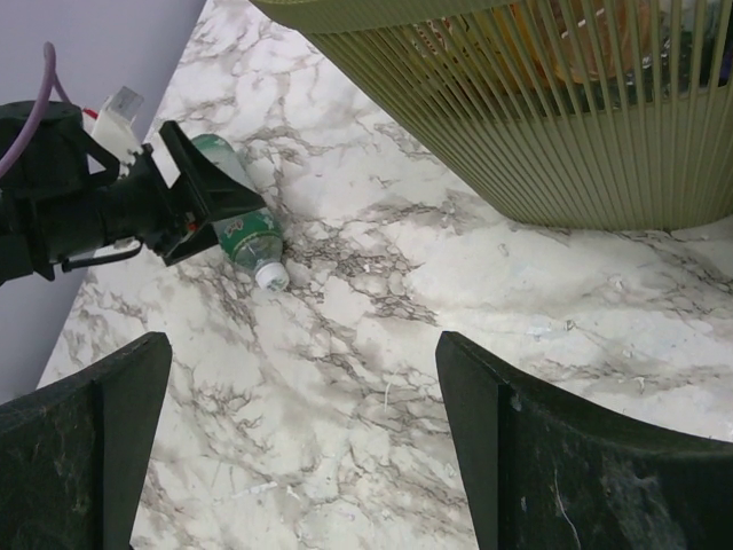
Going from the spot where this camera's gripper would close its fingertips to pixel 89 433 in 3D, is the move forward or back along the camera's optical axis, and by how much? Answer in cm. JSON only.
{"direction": "back", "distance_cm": 5.5}

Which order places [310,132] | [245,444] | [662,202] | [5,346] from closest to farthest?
[662,202] < [245,444] < [310,132] < [5,346]

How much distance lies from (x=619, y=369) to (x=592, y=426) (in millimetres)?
318

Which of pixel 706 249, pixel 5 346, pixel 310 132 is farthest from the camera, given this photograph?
pixel 5 346

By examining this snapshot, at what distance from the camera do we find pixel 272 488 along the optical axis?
1.550 ft

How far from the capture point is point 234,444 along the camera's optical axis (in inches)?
19.96

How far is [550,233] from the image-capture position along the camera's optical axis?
0.406m

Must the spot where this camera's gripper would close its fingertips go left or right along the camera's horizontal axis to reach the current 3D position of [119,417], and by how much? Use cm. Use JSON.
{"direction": "left", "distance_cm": 3.6}

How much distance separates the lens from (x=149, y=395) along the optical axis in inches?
5.01

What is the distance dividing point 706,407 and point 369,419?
0.799 feet

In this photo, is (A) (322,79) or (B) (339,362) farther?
(A) (322,79)

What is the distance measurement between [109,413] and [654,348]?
0.356m

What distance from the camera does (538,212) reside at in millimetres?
375

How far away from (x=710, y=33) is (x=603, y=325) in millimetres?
243

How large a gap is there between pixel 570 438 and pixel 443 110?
18.5 cm

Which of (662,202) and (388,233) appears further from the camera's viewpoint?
(388,233)

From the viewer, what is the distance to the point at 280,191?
0.561m

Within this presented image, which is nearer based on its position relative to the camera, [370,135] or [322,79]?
[370,135]

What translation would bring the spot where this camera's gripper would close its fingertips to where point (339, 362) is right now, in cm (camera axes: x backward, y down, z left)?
(-32.2, 6.4, 0.6)

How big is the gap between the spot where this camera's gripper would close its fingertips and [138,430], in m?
0.051

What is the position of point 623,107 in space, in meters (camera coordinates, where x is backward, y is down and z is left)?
(-0.204, -0.066, -0.101)

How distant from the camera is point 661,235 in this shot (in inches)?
14.50

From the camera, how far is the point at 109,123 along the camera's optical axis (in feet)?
1.405

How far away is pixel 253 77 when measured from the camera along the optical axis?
63.4 cm

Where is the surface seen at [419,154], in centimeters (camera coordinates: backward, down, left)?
(-48.3, -11.6, -5.0)

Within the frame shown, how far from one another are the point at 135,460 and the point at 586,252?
35.7 centimetres

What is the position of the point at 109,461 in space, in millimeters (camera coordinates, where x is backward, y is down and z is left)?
(-102, 40, 56)
